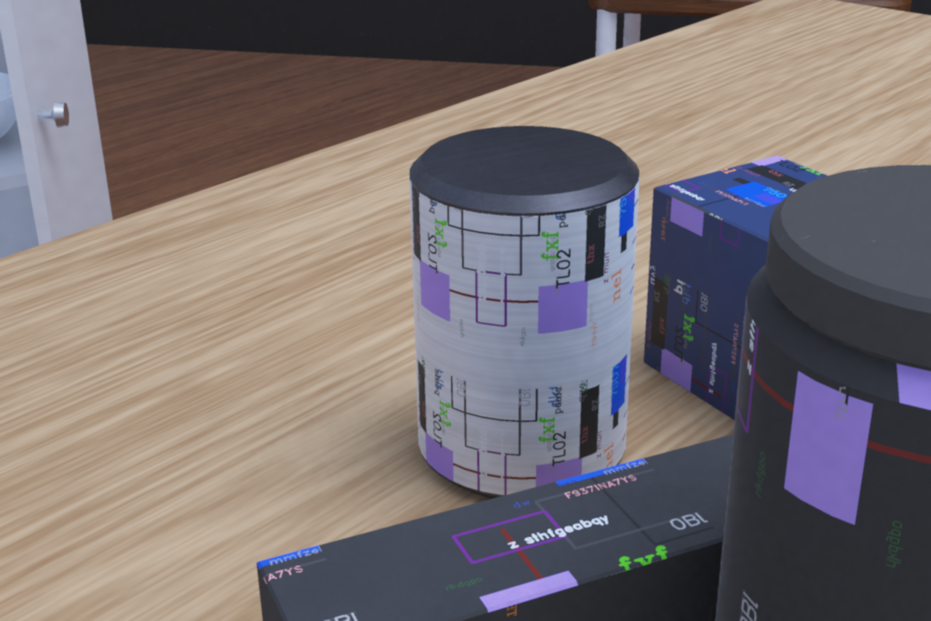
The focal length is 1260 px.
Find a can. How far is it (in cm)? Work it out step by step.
Pixel: (522, 305)
Endpoints: (414, 311), (632, 311)
Size in the image = 632 - 414 = 218 px
True size ≈ 7.1 cm
Distance = focal length * true size / size in the image = 1260 * 7.1 / 218 = 41.0 cm
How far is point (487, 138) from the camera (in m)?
0.422
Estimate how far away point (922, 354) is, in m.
0.237
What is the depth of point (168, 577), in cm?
39.1
